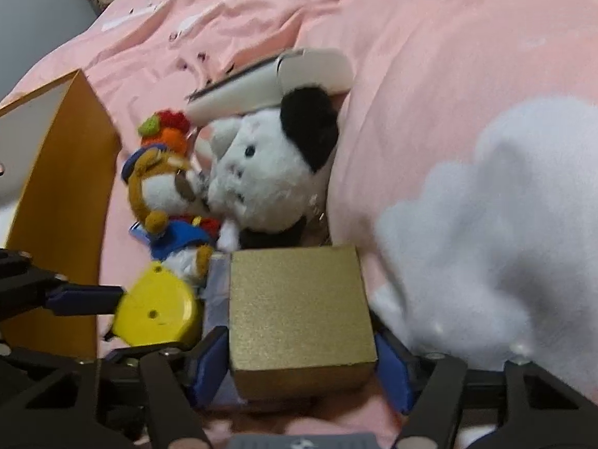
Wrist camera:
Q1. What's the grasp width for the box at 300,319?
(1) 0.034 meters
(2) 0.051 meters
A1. 2

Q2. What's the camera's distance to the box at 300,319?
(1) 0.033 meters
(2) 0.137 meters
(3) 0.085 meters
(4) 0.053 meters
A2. 2

